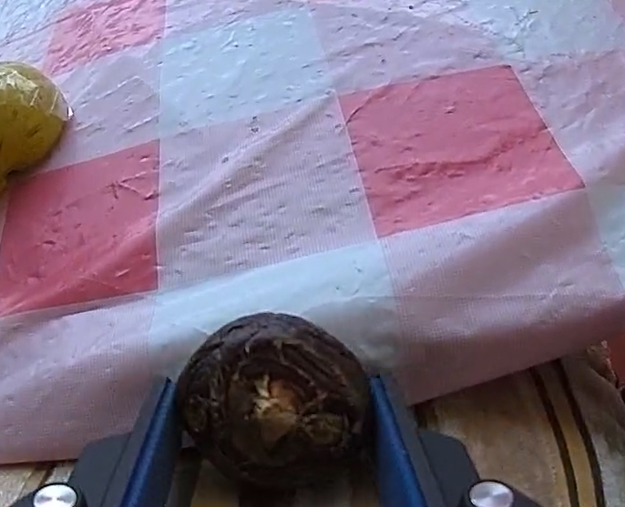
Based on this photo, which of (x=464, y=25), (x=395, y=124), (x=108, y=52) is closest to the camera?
(x=395, y=124)

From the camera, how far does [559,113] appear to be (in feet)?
0.50

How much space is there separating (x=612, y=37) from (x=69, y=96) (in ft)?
0.66

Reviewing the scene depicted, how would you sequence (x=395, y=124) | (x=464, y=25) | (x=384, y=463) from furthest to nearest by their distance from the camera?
(x=464, y=25)
(x=395, y=124)
(x=384, y=463)

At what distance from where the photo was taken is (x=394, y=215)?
0.464 ft

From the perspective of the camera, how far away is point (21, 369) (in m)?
0.13

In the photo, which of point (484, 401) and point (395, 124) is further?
point (395, 124)

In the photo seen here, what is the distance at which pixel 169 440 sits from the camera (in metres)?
0.10

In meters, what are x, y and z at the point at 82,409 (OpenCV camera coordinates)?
(-0.055, 0.038, 0.124)

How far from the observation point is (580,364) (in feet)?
0.49

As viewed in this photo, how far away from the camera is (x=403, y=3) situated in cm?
19.1

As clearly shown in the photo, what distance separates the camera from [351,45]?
181 millimetres

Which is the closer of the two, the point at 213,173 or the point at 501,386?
the point at 501,386

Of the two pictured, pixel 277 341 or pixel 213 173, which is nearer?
pixel 277 341

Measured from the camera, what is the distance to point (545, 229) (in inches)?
5.18

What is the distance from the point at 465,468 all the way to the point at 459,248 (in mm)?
60

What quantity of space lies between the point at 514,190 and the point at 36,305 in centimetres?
13.4

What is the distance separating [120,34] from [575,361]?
207 mm

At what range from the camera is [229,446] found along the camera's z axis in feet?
0.33

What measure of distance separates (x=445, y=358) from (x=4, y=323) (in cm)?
11.9

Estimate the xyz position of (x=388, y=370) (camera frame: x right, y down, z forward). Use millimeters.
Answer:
(17, 26, 122)

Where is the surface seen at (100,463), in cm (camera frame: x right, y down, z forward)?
(-3.6, 3.6, 8.6)

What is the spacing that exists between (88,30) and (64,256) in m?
0.12
